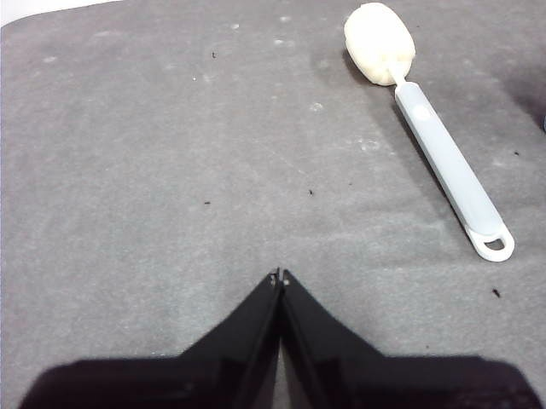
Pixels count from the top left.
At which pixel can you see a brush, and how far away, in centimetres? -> [431, 135], 26.6 cm
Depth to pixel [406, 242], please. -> Approx. 22.5 cm.
